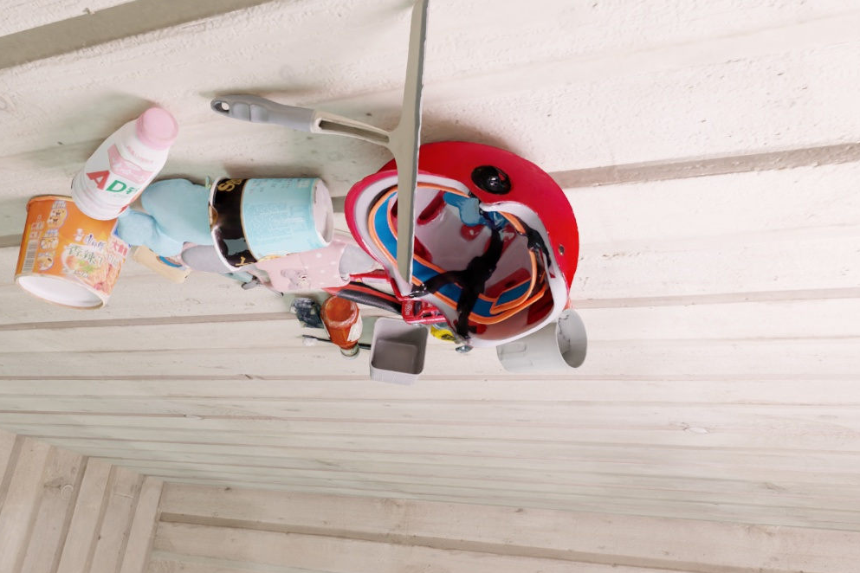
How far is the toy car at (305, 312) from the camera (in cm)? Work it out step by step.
Opposite edges: (290, 309), (320, 309)
Actual size ≈ 4.9 cm
Size in pixels = 320 − 290 = 30 px
Focal length ≈ 790 px
Distance = focal length × actual size / size in pixels = 790 × 4.9 / 30 = 129.0 cm
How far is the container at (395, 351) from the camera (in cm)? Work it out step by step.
Opposite edges: (402, 320), (393, 383)
Actual size ≈ 10.8 cm
Size in pixels = √((402 − 393)² + (383 − 320)²) = 64 px
Distance = focal length × actual size / size in pixels = 790 × 10.8 / 64 = 133.3 cm
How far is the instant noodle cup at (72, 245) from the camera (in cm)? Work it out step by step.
Opposite edges: (19, 249), (129, 249)
Actual size ≈ 15.1 cm
Size in pixels = 129 − 19 = 110 px
Distance = focal length × actual size / size in pixels = 790 × 15.1 / 110 = 108.4 cm
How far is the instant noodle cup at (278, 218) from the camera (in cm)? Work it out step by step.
Opposite edges: (210, 223), (333, 223)
Actual size ≈ 14.2 cm
Size in pixels = 333 − 210 = 123 px
Distance = focal length × actual size / size in pixels = 790 × 14.2 / 123 = 91.2 cm
